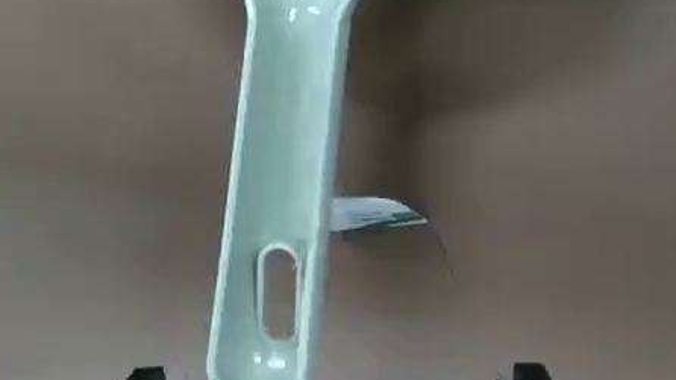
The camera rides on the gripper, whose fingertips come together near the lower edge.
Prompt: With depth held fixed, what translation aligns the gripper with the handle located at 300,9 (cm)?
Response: left by 1.4, up by 9.7

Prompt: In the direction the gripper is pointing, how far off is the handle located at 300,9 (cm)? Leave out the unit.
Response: 2.5

